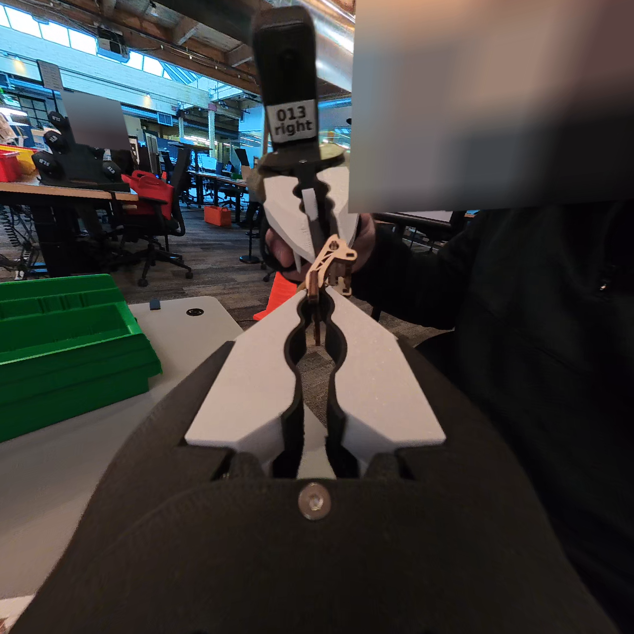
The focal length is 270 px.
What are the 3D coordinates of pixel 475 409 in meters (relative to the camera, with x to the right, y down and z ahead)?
(0.042, 0.025, 0.071)

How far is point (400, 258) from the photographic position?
1.231 ft

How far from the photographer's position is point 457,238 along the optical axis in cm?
41.6

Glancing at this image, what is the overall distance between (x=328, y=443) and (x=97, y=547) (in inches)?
12.36

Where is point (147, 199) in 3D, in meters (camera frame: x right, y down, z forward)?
(-1.223, -0.846, 1.922)

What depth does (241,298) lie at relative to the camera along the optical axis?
226.0cm

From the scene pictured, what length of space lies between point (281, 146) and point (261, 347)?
0.221 metres

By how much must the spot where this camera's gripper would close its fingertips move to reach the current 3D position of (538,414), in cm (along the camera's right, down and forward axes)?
(19.2, 10.0, 7.9)

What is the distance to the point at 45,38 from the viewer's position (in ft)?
15.310

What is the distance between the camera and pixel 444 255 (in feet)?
1.418

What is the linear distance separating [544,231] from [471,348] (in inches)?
5.46

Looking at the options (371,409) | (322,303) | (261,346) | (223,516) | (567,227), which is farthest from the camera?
(567,227)

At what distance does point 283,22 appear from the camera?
17.1cm

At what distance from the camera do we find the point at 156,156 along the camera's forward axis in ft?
7.883

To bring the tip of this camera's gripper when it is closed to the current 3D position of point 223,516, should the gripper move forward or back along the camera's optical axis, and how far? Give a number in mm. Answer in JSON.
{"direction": "back", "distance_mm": 105}

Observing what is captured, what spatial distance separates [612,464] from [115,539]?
289mm

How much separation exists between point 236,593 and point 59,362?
34.3 cm

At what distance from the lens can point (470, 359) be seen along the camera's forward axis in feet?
1.014

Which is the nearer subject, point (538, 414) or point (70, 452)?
point (538, 414)

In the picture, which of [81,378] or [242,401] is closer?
[242,401]

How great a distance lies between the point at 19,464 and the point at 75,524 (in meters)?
0.099

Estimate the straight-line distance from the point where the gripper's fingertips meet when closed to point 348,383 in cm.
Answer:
8.2

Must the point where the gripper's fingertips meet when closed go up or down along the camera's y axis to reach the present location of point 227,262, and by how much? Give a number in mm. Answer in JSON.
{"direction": "up", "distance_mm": 609}

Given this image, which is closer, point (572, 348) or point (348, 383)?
point (348, 383)

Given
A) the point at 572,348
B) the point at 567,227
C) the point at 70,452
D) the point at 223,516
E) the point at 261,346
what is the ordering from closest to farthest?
the point at 223,516 < the point at 261,346 < the point at 572,348 < the point at 567,227 < the point at 70,452

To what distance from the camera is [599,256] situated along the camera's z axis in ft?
0.715

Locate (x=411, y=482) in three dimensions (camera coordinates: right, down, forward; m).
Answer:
(0.019, 0.032, 0.052)
